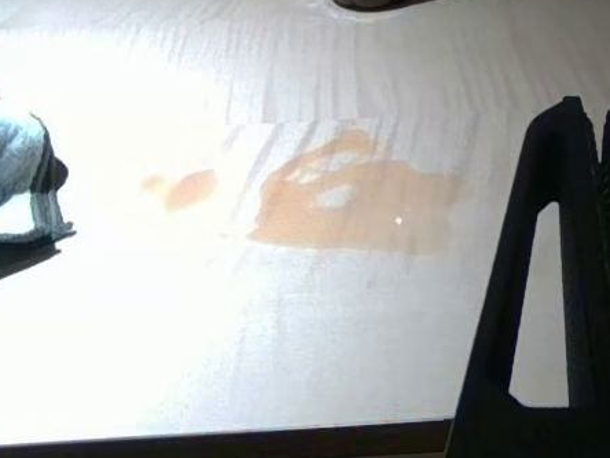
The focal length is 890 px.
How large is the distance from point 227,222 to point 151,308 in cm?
5.9

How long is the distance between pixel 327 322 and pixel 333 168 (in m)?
0.11

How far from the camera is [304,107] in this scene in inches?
20.16

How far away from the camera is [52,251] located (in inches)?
17.90

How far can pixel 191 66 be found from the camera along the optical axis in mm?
569

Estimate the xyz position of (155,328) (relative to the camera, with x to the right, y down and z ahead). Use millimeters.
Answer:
(-59, 40, 402)

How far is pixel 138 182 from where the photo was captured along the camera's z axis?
1.595 feet

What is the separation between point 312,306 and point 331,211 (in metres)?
0.06

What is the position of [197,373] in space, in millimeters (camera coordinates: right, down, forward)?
(-40, 56, 378)

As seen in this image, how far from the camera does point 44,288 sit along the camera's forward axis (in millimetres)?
437

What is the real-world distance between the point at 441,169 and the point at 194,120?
0.15 m

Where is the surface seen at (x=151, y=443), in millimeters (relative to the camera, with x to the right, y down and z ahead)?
(-53, 79, 360)

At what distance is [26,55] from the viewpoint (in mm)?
616

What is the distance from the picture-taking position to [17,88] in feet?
1.91

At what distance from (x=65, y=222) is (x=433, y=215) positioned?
0.581ft

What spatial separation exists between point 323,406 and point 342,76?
239 millimetres

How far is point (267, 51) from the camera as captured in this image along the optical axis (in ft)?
1.87

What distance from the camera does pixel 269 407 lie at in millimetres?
358
